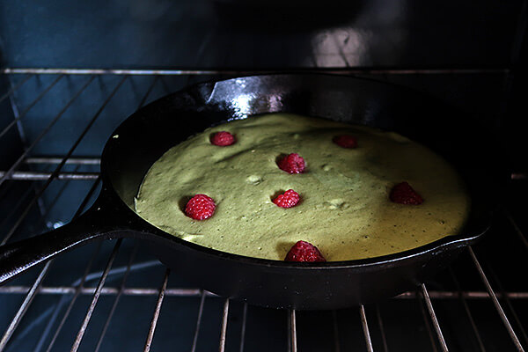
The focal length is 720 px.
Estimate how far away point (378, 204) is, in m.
0.532
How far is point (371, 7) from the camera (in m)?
0.647
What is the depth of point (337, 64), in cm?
68.2
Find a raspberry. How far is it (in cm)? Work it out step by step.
Pixel: (304, 253)
Edges: (288, 252), (322, 254)
Apparent span = √((322 - 288)² + (254 - 252)²) = 34 px
Real span ≈ 2.2 cm
Distance from the camera = focal length × real span / apparent span = 720 × 2.2 / 34 = 46.6 cm
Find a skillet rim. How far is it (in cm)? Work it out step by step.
Pixel: (297, 265)
Edges: (100, 166), (487, 226)
Apparent span = √((487 - 100)² + (226 - 166)²) = 392 px
Real span ≈ 22.6 cm
Distance from the camera = focal length × real span / apparent span = 720 × 22.6 / 392 = 41.5 cm
